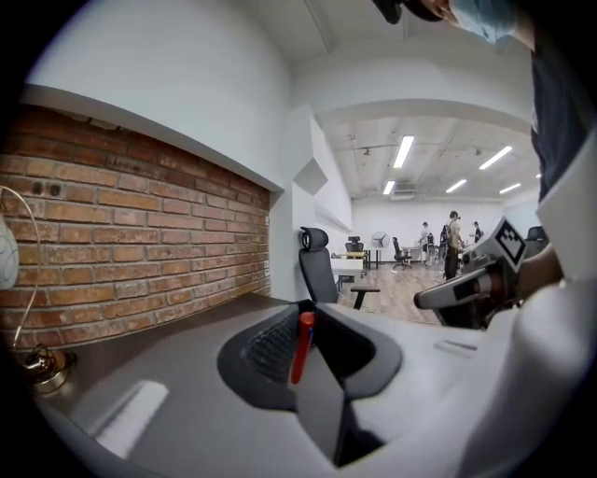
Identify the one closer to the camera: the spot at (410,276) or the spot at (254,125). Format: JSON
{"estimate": "spot at (254,125)"}
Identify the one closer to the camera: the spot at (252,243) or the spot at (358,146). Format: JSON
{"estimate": "spot at (252,243)"}
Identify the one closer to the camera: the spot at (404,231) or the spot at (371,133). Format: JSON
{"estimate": "spot at (371,133)"}
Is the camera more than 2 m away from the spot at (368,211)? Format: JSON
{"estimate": true}
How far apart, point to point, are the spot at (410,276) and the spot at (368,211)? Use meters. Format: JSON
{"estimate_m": 2.58}
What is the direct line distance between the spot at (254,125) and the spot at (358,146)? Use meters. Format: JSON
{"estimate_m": 2.80}
